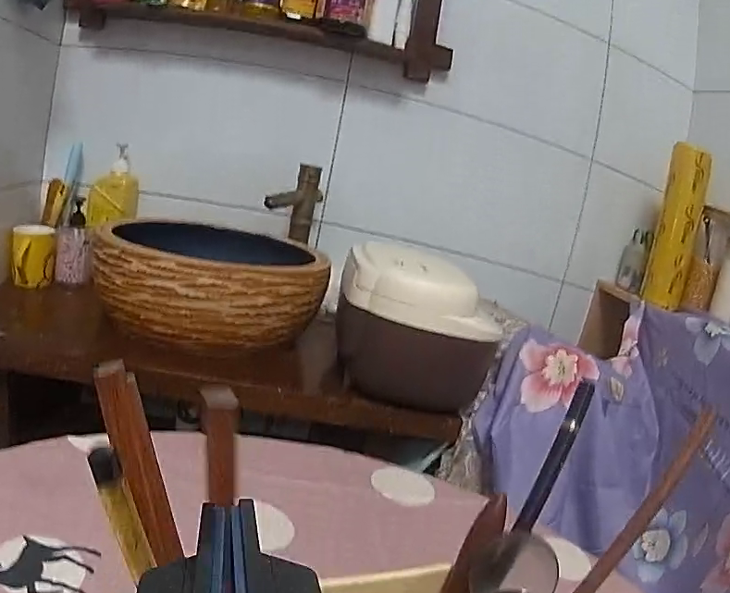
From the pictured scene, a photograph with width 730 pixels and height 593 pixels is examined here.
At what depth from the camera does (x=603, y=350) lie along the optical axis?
128.5 centimetres

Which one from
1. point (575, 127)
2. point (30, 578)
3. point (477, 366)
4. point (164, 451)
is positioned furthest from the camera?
point (575, 127)

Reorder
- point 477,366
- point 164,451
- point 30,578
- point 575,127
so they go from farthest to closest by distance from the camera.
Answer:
point 575,127 → point 477,366 → point 164,451 → point 30,578

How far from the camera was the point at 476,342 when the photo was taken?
2.473 feet

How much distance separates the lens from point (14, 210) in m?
0.904

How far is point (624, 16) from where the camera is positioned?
3.871ft

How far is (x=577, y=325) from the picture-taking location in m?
1.352

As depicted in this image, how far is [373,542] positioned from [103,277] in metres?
0.545

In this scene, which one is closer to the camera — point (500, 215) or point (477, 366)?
point (477, 366)

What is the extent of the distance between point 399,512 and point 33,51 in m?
0.975

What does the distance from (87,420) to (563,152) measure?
1.155 meters

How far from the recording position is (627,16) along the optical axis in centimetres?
118.1

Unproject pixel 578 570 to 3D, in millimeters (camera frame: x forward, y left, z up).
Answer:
(497, -230, -259)

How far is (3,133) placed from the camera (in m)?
0.797

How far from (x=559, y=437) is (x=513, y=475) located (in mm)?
591

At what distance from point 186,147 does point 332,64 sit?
0.344m

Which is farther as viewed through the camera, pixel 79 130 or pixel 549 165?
pixel 549 165

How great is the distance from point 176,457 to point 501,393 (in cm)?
51.0

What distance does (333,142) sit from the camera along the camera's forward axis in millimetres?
1136

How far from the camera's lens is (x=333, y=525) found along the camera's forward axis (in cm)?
47.8

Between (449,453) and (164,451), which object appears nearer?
(164,451)

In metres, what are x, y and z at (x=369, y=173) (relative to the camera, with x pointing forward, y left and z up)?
(1.166, -0.016, 0.254)

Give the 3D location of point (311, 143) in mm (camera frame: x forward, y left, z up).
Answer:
(1128, 99, 311)
